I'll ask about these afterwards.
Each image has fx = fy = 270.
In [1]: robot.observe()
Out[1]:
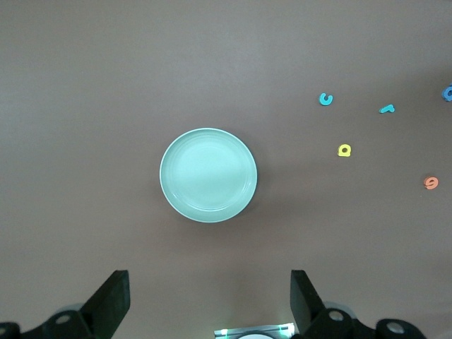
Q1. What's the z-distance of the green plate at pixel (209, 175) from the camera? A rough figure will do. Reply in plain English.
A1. Estimated at 23 in.

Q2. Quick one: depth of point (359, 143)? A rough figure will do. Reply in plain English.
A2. Maybe 22 in.

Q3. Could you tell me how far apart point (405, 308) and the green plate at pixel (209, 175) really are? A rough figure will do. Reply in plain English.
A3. Approximately 22 in.

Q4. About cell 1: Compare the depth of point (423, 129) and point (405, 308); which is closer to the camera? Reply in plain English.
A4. Point (423, 129), I think.

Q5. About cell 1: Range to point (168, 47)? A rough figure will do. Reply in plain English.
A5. Around 21 in.

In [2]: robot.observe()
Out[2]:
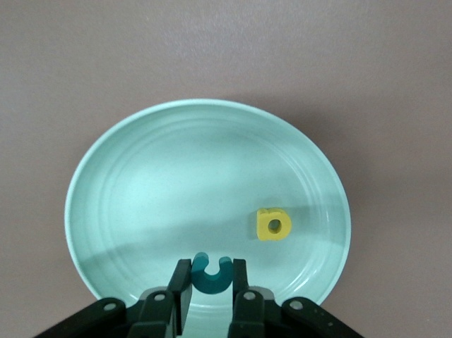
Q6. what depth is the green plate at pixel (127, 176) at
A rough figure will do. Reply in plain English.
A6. Its depth is about 8 in.

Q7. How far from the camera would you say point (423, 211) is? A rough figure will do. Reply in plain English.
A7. Roughly 8 in from the viewpoint.

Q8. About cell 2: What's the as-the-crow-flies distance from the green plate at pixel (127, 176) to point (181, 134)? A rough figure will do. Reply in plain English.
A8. I'd say 2 in.

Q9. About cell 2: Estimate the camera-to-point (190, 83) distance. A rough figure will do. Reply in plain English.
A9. Approximately 7 in.

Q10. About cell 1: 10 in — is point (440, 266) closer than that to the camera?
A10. no

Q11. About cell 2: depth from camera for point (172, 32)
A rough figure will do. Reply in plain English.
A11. It's about 7 in away.

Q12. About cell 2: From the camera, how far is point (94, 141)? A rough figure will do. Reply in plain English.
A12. I'd estimate 8 in.

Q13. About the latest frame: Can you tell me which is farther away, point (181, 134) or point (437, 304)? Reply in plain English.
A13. Point (437, 304) is the more distant one.

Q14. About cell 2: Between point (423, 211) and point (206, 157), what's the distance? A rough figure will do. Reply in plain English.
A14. The distance is about 7 in.

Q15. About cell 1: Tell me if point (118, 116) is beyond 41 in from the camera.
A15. no

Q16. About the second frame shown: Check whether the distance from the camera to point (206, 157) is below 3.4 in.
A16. no

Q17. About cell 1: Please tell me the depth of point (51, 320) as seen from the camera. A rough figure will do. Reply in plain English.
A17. Around 4 in.

